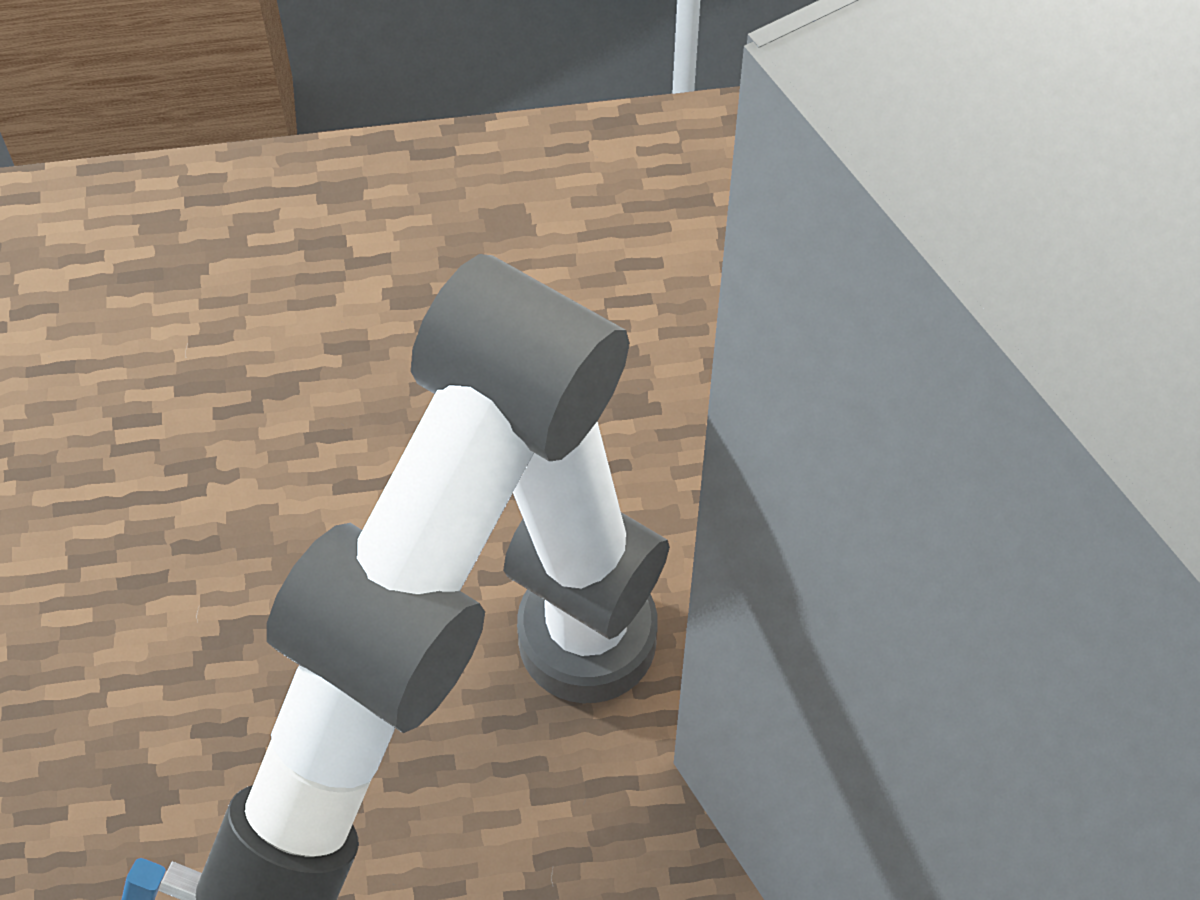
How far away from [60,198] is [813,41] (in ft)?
2.90

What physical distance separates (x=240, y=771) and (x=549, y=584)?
23.5 cm

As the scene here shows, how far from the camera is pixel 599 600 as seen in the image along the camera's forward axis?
41.80 inches

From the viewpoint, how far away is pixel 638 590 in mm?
1087

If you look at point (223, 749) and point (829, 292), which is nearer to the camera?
point (829, 292)

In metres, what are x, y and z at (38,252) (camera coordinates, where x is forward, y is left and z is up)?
(1.343, 0.393, 0.138)

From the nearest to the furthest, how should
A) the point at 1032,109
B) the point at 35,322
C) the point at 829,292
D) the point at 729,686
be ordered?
the point at 1032,109 < the point at 829,292 < the point at 729,686 < the point at 35,322

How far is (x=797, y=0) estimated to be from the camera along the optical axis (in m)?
2.69

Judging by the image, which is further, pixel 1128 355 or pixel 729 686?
pixel 729 686

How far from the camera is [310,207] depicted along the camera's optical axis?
1.36m

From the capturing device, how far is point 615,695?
1.17 meters

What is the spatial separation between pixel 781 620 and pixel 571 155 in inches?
24.50

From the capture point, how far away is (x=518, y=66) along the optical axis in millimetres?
2624

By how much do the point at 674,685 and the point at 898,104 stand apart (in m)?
0.64

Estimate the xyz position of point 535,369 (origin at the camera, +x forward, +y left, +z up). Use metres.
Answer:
(0.799, 0.027, 0.034)

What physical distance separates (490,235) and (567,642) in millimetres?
342

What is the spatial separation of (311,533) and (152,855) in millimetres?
226

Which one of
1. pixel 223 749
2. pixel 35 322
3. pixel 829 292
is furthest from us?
pixel 35 322

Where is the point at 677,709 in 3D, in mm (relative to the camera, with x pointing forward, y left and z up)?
(1174, -47, -159)

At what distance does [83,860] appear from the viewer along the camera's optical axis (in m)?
1.13

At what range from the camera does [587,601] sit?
106.5cm

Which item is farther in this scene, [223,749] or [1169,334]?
[223,749]

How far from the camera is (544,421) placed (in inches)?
31.54
